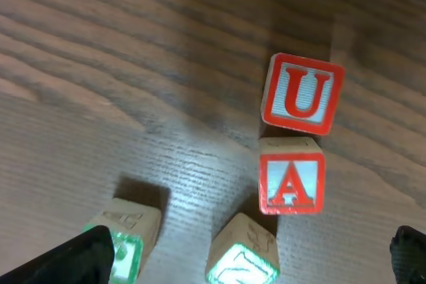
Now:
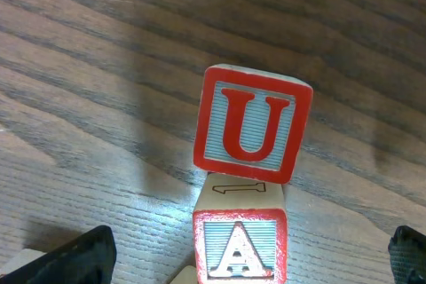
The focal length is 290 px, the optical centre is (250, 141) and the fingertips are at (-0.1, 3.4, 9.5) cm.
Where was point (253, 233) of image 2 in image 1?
[301, 171]
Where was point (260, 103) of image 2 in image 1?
[310, 78]
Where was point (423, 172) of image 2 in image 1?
[420, 138]
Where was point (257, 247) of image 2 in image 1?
[303, 181]
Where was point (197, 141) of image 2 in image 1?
[267, 103]
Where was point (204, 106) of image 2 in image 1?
[273, 79]
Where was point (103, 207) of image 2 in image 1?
[177, 164]
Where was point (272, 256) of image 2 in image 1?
[314, 189]
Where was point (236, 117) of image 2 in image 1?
[294, 87]
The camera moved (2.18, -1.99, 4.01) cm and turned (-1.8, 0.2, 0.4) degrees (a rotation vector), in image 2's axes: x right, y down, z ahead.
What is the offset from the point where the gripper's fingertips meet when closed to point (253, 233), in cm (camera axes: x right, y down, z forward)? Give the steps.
Match in image 1: (301, 171)
Lens distortion: small
With the camera's turn undone = (301, 171) rotated by (1.8, -0.2, -0.4) degrees = (300, 161)
Shift in y = 161 - 233 = -72 px
Pixels from centre = 161 - 141 = 20 px
Depth = (focal length * move down - pixels from centre * move ahead) / shift = (290 * (-1.99) - 20 * 4.01) / (-72) = (-577.1 - 80.2) / (-72) = -657.3 / (-72) = 9.1 cm
Right of the camera = (x - centre x) * depth / focal length = (253 - 250) * 9.1 / 290 = 0.1 cm
Down from the camera = (y - centre y) * depth / focal length = (233 - 141) * 9.1 / 290 = 2.9 cm
From the fingertips = (right, down, depth) - fingertips = (0.1, 2.9, 9.1) - (-0.1, 3.4, 9.5) = (0.2, -0.5, -0.4) cm
Between the fingers? yes
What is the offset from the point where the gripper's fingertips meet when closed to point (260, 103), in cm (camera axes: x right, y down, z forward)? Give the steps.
Match in image 1: (310, 78)
Lens distortion: small
With the camera's turn undone = (310, 78) rotated by (1.8, -0.2, -0.4) degrees = (309, 68)
Shift in x = 309 - 260 = 49 px
Pixels from centre = 309 - 250 = 59 px
Depth = (focal length * move right - pixels from centre * move ahead) / shift = (290 * 2.18 - 59 * 4.01) / 49 = (632.2 - 236.59) / 49 = 395.61 / 49 = 8.1 cm
Right of the camera = (x - centre x) * depth / focal length = (260 - 250) * 8.1 / 290 = 0.3 cm
Down from the camera = (y - centre y) * depth / focal length = (103 - 141) * 8.1 / 290 = -1.1 cm
From the fingertips = (right, down, depth) - fingertips = (0.3, -1.1, 8.1) - (-0.1, 3.4, 9.5) = (0.4, -4.5, -1.4) cm
Between the fingers? no
